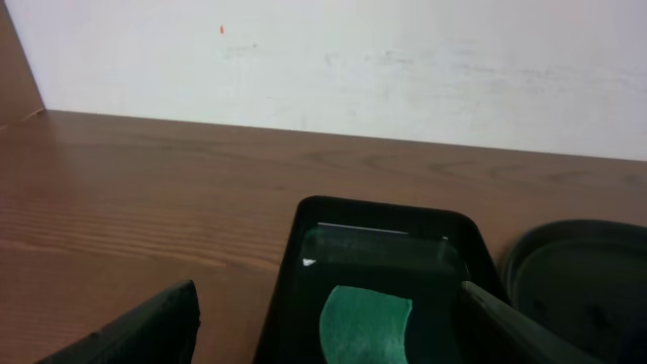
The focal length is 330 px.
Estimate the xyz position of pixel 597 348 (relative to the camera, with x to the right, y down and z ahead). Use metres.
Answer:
(0.228, 0.139, 0.273)

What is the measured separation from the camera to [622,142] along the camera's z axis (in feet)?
1.988

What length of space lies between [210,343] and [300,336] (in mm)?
70

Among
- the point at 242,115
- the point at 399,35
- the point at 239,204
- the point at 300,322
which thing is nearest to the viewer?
the point at 300,322

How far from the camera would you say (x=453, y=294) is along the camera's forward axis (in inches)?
12.22

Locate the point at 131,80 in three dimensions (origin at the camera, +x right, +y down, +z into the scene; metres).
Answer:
(-0.353, -0.185, 0.590)

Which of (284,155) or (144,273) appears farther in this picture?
(284,155)

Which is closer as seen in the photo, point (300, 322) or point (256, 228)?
point (300, 322)

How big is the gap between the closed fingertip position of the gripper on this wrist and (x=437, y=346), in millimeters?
216

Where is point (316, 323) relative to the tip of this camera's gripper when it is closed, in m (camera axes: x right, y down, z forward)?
(-0.007, 0.084, 0.179)

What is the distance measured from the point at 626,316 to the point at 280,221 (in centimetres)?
35.4

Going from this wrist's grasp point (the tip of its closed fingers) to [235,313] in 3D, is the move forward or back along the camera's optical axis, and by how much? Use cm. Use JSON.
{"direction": "forward", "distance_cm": 18.5}

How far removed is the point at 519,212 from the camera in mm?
444

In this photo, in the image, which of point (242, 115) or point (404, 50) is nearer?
point (404, 50)

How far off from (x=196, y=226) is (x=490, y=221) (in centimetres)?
36.3

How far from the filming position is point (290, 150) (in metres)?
0.556

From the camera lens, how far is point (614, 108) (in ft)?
1.887

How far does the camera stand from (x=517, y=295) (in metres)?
0.314

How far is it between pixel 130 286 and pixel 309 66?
422 millimetres

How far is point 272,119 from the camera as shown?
0.615m

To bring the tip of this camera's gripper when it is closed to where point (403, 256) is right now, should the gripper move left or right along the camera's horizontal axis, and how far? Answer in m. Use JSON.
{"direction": "right", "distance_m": 0.083}

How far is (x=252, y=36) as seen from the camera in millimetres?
541

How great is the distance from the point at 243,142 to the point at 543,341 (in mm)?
551

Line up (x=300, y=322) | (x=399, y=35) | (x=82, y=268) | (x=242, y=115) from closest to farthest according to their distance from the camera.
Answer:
(x=300, y=322), (x=82, y=268), (x=399, y=35), (x=242, y=115)

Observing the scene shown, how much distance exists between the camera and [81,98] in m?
0.614

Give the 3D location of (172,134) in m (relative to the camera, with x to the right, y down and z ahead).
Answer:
(-0.271, -0.084, 0.573)

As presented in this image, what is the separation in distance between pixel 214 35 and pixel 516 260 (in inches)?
21.39
